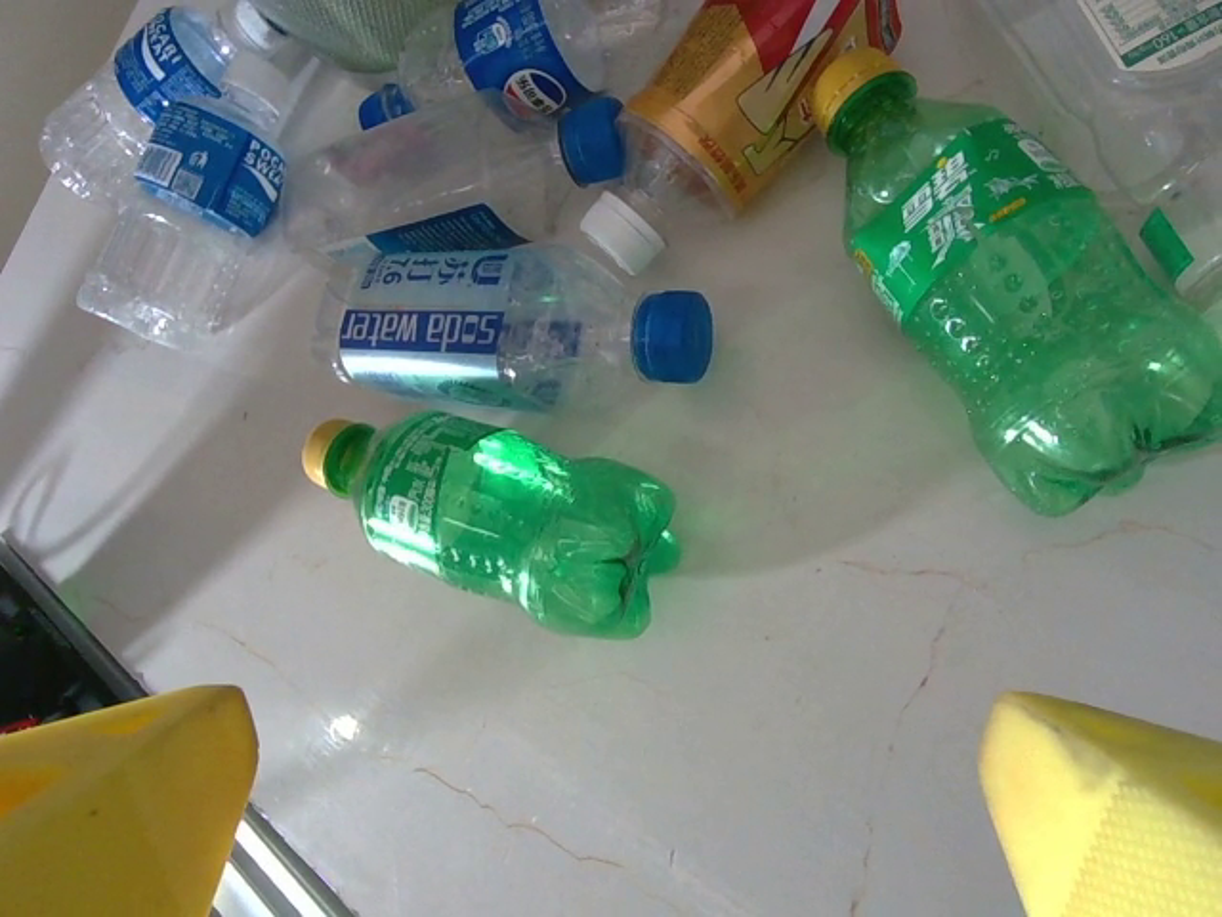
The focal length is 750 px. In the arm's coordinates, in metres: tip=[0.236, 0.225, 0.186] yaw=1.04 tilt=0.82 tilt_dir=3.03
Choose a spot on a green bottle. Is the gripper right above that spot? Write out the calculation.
Green bottle: at (461, 497)
Where the gripper would land: (827, 686)
Gap right in the picture ≈ -0.106 m
Gap up in the picture ≈ 0.061 m
Picture right, in the arm's axes = (cos(yaw), sin(yaw)) = (cos(1.04), sin(1.04)) = (0.506, 0.862)
Picture up, in the arm's axes = (-sin(yaw), cos(yaw)) = (-0.862, 0.506)
Move = gap right · picture right + gap up · picture up = -0.106 · (0.506, 0.862) + 0.061 · (-0.862, 0.506) = (-0.106, -0.061) m
New position = tip + move = (0.236, 0.225) + (-0.106, -0.061) = (0.130, 0.164) m
Length of the move = √((-0.106)² + (-0.061)²) = 0.122 m
Lined up (within 0.02 m)? 0.122 ≥ 0.02, so no
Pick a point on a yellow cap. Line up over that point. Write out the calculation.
Yellow cap: at (854, 67)
Where the gripper would land: (827, 686)
Gap right in the picture ≈ 0.029 m
Gap up in the picture ≈ 0.195 m
Picture right, in the arm's axes = (cos(yaw), sin(yaw)) = (cos(1.04), sin(1.04)) = (0.506, 0.862)
Picture up, in the arm's axes = (-sin(yaw), cos(yaw)) = (-0.862, 0.506)
Move = gap right · picture right + gap up · picture up = 0.029 · (0.506, 0.862) + 0.195 · (-0.862, 0.506) = (-0.153, 0.124) m
New position = tip + move = (0.236, 0.225) + (-0.153, 0.124) = (0.083, 0.349) m
Length of the move = √((-0.153)² + 0.124²) = 0.197 m
Already lined up (within 0.02 m)? 0.197 ≥ 0.02, so no
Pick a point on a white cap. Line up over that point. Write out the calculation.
White cap: at (613, 224)
Where the gripper would land: (827, 686)
Gap right in the picture ≈ -0.059 m
Gap up in the picture ≈ 0.161 m
Picture right, in the arm's axes = (cos(yaw), sin(yaw)) = (cos(1.04), sin(1.04)) = (0.506, 0.862)
Picture up, in the arm's axes = (-sin(yaw), cos(yaw)) = (-0.862, 0.506)
Move = gap right · picture right + gap up · picture up = -0.059 · (0.506, 0.862) + 0.161 · (-0.862, 0.506) = (-0.169, 0.031) m
New position = tip + move = (0.236, 0.225) + (-0.169, 0.031) = (0.067, 0.256) m
Length of the move = √((-0.169)² + 0.031²) = 0.172 m
Already lined up (within 0.02 m)? 0.172 ≥ 0.02, so no
